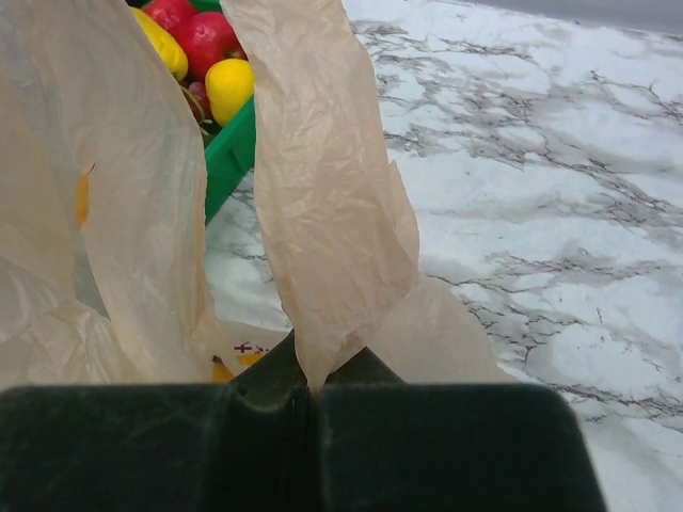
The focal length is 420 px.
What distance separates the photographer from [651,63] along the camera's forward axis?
408 mm

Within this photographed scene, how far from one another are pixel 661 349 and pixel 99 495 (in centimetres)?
33.4

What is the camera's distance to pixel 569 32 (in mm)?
451

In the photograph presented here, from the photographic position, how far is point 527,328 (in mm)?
293

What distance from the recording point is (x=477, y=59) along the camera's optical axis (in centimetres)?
45.0

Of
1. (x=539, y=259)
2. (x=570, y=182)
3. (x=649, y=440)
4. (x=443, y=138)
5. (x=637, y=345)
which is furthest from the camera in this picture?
(x=443, y=138)

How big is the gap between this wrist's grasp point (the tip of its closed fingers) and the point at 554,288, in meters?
0.223

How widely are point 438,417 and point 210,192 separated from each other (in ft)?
1.194

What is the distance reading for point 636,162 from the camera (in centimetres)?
35.0

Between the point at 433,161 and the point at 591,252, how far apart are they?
15.2cm

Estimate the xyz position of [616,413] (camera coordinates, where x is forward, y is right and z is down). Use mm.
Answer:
(257, 169, 96)

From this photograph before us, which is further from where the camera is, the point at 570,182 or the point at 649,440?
the point at 570,182

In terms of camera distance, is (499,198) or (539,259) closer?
(539,259)

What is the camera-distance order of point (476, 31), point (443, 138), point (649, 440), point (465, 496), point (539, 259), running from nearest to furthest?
point (465, 496) → point (649, 440) → point (539, 259) → point (443, 138) → point (476, 31)

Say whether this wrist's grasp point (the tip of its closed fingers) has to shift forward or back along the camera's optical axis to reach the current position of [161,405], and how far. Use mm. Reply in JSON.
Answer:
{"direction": "back", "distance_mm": 116}

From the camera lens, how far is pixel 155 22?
42.5 centimetres

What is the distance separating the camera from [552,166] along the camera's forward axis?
1.186 feet

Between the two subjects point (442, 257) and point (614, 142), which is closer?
point (442, 257)

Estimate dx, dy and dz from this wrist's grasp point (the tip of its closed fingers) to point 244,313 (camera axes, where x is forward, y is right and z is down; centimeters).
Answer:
(18.4, -7.3, 2.4)

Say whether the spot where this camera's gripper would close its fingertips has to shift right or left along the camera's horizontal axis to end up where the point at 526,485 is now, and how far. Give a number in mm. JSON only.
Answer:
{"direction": "right", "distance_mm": 19}

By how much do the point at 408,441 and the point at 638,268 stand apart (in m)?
0.344

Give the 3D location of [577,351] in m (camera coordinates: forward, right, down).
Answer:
(0.280, 0.157, 0.063)

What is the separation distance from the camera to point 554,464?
30mm

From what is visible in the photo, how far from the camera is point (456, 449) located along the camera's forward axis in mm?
31

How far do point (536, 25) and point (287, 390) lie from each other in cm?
53.4

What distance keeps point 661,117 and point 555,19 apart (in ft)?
0.584

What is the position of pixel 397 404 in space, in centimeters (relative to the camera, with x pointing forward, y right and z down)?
(3.3, 0.4, 1.2)
